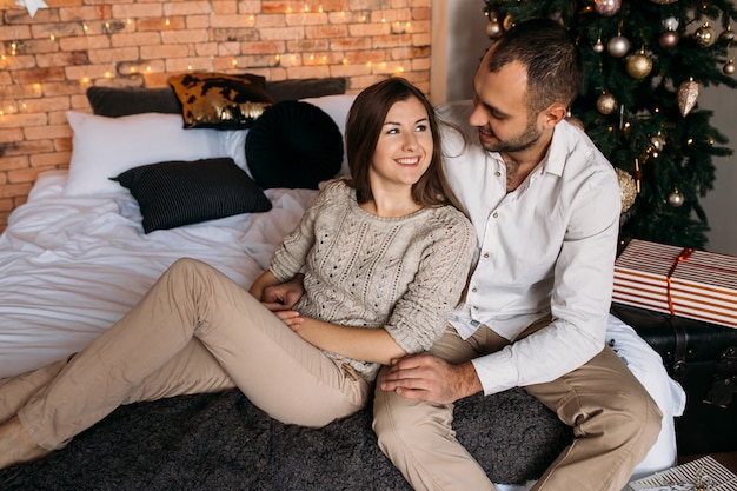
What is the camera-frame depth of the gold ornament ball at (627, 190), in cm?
217.2
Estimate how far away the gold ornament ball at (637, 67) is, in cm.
209.4
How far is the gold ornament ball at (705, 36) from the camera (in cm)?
207.6
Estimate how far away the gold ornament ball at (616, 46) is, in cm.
208.4
